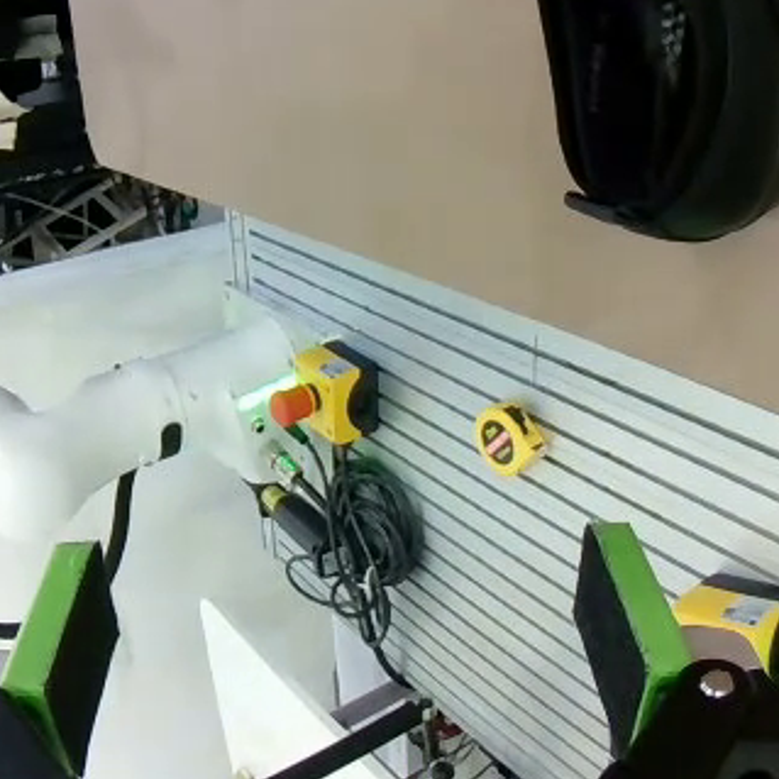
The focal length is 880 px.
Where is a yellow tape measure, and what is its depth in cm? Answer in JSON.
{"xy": [511, 440], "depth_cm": 70.4}
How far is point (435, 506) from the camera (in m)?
0.865
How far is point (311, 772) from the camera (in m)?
0.667
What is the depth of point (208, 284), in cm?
220.8
